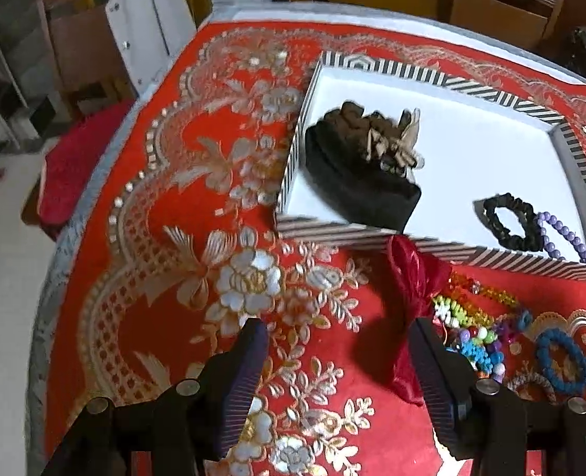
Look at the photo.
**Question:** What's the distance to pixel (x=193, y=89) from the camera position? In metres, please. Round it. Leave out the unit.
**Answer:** 0.34

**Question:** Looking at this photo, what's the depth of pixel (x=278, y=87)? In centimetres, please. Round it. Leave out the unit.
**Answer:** 34

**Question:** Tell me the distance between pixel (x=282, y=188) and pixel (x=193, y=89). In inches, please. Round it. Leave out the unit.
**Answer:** 9

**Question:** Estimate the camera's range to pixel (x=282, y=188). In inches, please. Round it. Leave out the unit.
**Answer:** 9

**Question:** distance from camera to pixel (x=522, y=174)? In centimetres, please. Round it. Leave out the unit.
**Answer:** 27

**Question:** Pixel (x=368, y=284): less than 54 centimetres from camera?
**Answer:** Yes.

